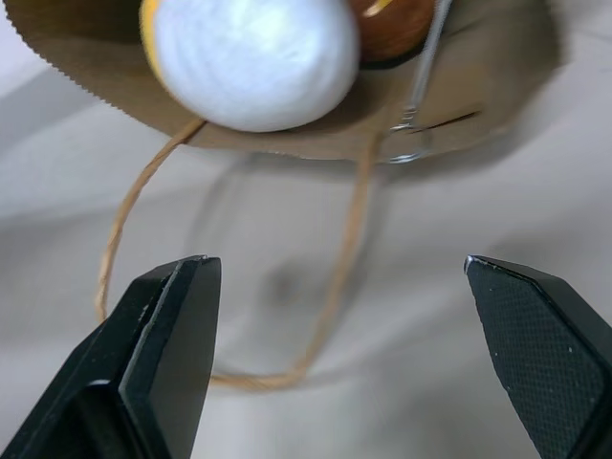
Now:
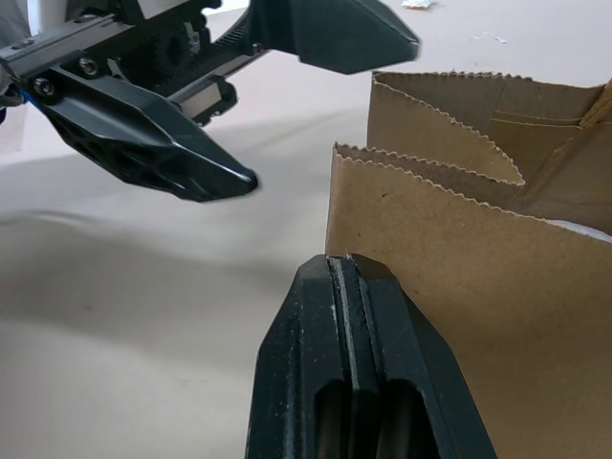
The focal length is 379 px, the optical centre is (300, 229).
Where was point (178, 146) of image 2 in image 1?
moved
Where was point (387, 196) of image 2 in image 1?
moved
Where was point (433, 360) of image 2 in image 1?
on the gripper
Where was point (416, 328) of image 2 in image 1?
on the gripper
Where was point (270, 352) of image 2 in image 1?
on the gripper
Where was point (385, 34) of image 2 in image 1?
out of view
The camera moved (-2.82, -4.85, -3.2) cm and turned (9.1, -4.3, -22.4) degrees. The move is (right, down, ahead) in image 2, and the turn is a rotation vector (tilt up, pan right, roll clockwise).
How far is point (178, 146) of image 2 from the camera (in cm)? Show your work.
Same point in image 1: it moved, so can't triangulate
Depth by eye ~ 9.7 cm
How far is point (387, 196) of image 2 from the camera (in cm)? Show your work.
Same point in image 1: it moved, so can't triangulate
Depth by eye ~ 8.5 cm
